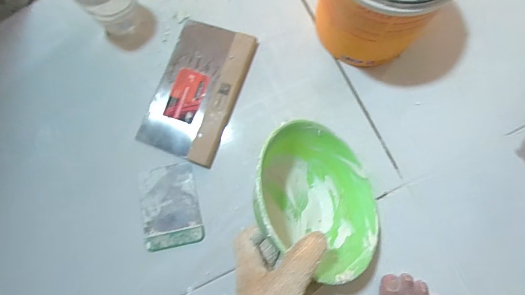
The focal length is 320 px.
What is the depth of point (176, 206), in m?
0.44
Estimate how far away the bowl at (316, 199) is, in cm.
35.5
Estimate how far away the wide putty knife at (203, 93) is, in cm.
45.8
